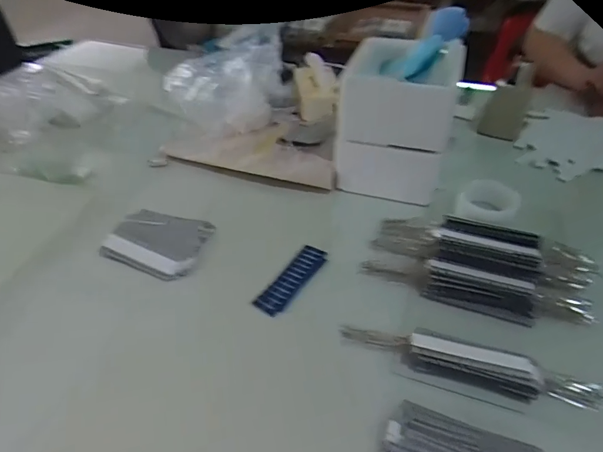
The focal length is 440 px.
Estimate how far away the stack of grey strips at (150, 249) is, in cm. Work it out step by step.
Edge pixels: (115, 226), (197, 258)
Actual size ≈ 13.2 cm
Size in pixels = √((197 - 115)² + (258 - 226)²) = 88 px
Depth = focal length × actual size / size in pixels = 440 × 13.2 / 88 = 66.0 cm
